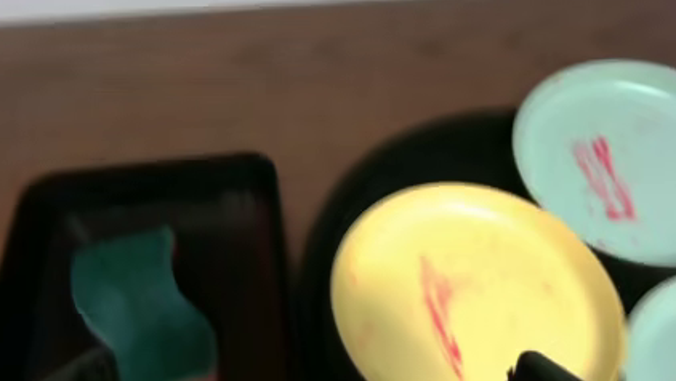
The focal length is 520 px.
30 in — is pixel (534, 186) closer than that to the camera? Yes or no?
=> yes
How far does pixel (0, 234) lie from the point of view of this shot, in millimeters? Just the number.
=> 383
